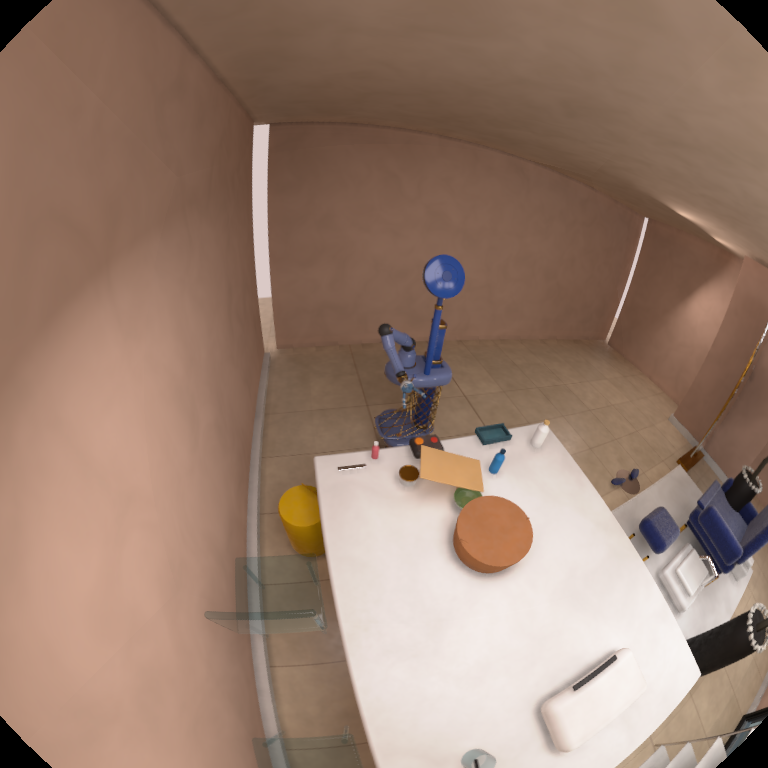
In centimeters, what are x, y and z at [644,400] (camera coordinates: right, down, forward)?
(446.9, 28.3, 390.6)

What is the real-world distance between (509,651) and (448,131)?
4.431 meters

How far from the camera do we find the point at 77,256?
1.422ft

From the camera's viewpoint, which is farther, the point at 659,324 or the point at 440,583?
the point at 659,324

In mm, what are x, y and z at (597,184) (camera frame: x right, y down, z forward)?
(3248, -3035, 3142)

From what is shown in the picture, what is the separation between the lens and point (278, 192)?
292.2 centimetres

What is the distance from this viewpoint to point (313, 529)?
1661 millimetres

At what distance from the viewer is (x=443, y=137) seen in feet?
9.454

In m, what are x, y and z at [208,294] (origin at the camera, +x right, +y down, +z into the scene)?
(-1.055, -0.538, 1.577)

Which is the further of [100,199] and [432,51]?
[432,51]

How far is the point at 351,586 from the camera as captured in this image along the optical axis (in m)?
1.164

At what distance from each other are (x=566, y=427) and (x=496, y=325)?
219.6 cm

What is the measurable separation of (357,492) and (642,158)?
10.868ft

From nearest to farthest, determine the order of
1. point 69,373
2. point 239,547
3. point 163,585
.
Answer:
point 69,373 < point 163,585 < point 239,547

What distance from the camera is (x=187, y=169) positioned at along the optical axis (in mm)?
1011

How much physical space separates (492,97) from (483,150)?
2102 millimetres

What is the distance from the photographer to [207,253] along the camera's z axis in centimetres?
150.5

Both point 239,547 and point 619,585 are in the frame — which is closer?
point 619,585

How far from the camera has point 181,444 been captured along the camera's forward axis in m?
1.107

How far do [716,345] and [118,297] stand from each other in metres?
6.021

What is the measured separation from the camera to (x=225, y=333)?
197.5 centimetres

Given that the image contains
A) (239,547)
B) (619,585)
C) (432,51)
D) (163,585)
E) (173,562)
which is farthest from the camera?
(239,547)

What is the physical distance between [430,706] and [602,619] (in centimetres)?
96.2
